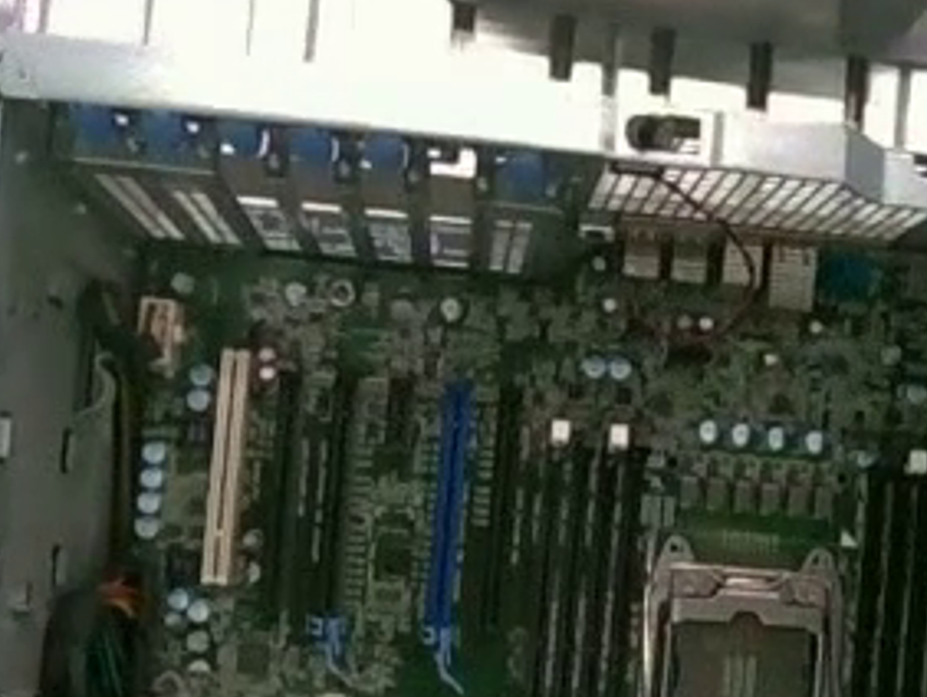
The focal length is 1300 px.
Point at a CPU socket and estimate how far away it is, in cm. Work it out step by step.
Location: (741, 642)
Edge pixels: (646, 671), (840, 680)
Size in pixels = √((840 - 646)² + (680 - 671)²) = 194 px
True size ≈ 7.5 cm
Depth = focal length · true size / size in pixels = 1300 · 7.5 / 194 = 50.3 cm
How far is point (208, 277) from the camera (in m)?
0.48
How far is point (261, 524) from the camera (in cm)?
48.0
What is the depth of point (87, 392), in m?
0.44
